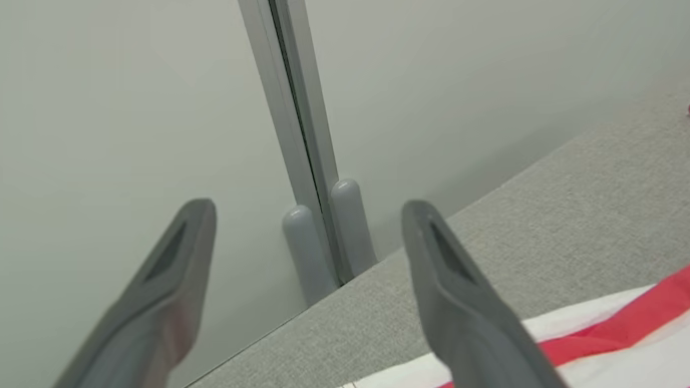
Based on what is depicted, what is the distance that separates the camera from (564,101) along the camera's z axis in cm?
78.2

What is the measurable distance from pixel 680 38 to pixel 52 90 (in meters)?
0.994

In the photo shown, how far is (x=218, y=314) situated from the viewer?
0.596 metres

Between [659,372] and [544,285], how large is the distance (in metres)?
0.074

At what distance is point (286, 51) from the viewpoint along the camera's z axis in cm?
50.9

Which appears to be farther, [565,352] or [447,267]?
[565,352]

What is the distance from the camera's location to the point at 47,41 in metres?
0.381

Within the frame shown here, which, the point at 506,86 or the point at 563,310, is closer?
the point at 563,310

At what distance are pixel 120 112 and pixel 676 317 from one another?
0.429 m

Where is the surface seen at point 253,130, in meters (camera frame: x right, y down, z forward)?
(-0.097, -0.068, 0.515)

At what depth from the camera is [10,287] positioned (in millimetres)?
452

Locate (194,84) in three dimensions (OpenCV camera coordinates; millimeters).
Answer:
(-144, -105, 460)

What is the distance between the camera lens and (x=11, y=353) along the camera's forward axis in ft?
1.575

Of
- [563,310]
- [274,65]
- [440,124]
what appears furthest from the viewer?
[440,124]

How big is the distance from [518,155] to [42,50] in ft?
2.139

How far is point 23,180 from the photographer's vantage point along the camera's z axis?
16.42 inches

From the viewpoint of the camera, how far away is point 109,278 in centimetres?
50.1

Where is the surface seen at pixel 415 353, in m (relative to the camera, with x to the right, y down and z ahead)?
(0.036, 0.082, 0.258)

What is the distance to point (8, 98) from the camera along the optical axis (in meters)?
0.383

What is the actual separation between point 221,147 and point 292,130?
0.277 ft

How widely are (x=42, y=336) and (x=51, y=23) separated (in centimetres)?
31.4

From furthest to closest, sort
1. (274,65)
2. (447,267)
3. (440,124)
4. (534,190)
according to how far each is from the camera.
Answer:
(440,124) → (274,65) → (534,190) → (447,267)

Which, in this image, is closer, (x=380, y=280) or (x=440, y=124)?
(x=380, y=280)
